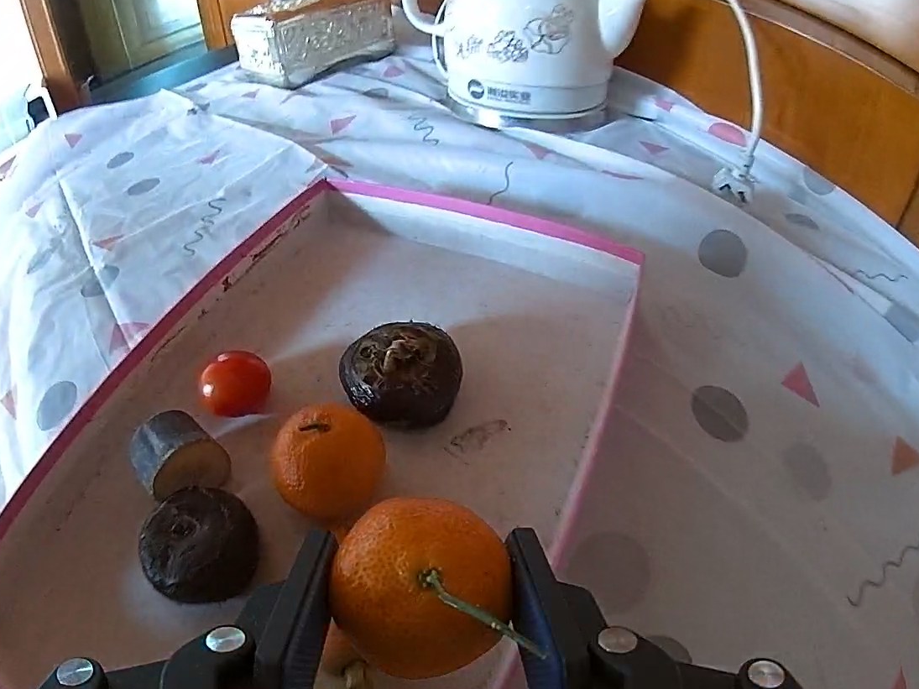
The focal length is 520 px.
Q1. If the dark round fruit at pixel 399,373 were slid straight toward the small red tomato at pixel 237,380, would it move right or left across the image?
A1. left

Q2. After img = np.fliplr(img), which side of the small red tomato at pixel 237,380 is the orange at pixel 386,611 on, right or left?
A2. left

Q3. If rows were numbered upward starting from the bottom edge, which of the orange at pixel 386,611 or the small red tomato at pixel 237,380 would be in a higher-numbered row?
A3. the small red tomato

